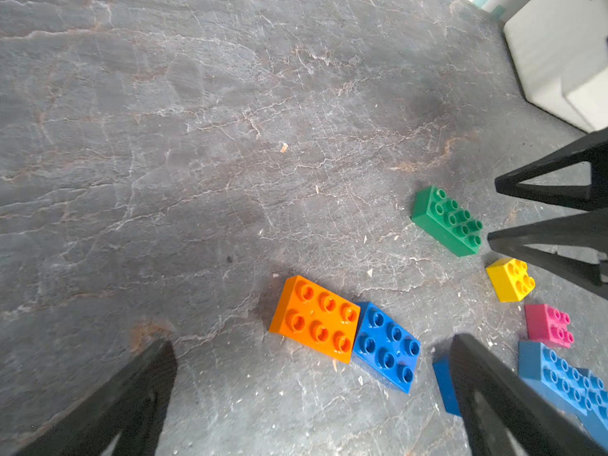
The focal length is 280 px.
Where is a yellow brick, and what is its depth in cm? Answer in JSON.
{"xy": [511, 282], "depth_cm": 25.9}
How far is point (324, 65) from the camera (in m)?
0.266
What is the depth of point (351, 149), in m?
0.247
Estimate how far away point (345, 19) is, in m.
0.306
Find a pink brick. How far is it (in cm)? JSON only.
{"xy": [547, 321], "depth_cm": 26.4}
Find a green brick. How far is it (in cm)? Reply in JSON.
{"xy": [447, 223], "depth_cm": 24.4}
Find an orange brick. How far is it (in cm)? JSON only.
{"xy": [314, 318], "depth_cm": 16.3}
